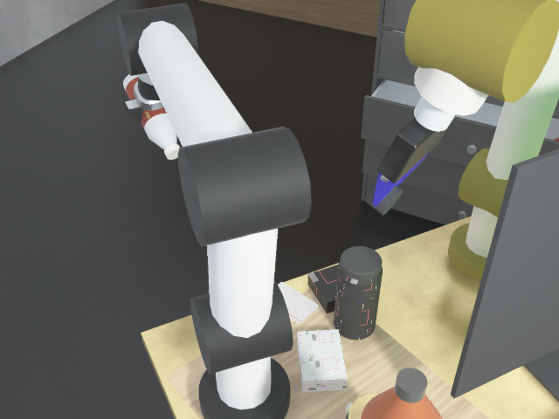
Depth of the box at (x=321, y=360) from the viewer (inches)?
40
How far into the scene is the jar at (x=357, y=292), counting from the camera (inches)?
40
If I drew a straight line from the box at (x=321, y=360) to the card at (x=297, y=303), how long would it be (inches)?
6
Straight-line distance, point (x=460, y=250) to the jar at (x=357, y=292) (inches)?
11
Find how much deeper point (x=49, y=278) is than the card at (x=297, y=303) in this image. Answer in inches.
40
